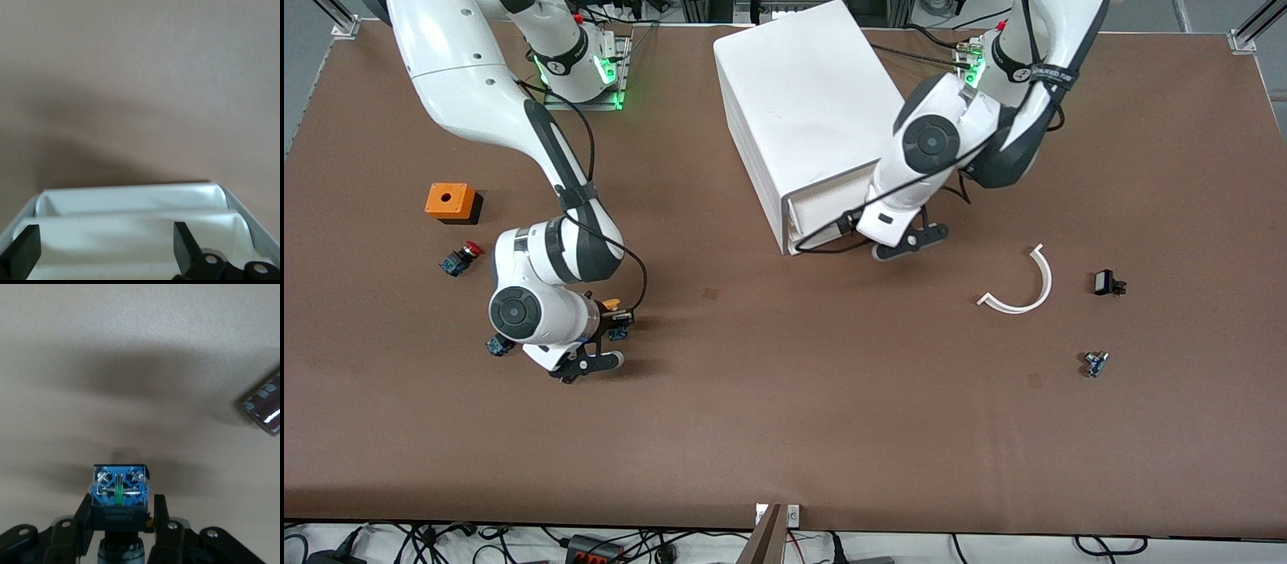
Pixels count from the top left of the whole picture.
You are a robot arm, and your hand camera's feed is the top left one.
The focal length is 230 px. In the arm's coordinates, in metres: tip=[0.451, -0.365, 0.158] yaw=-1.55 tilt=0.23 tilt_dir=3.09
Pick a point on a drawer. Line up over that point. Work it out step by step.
Drawer: at (133, 224)
Where the gripper would land: (117, 150)
Offset right in the image: about 0.020 m
Offset up in the image: about -0.060 m
Image right, in the arm's axes = (cos(yaw), sin(yaw)) = (cos(-1.55), sin(-1.55)) = (0.021, -1.000)
Image up, in the arm's axes = (-sin(yaw), cos(yaw)) = (1.000, 0.021)
Move = offset right * image right + offset up * image up = 0.020 * (0.021, -1.000) + (-0.060) * (1.000, 0.021) = (-0.060, -0.021) m
New position = tip + move = (0.451, -0.365) + (-0.060, -0.021) = (0.391, -0.386) m
Distance to move = sqrt((-0.060)^2 + (-0.021)^2) = 0.064 m
Already lined up (within 0.02 m)? 0.064 >= 0.02, so no
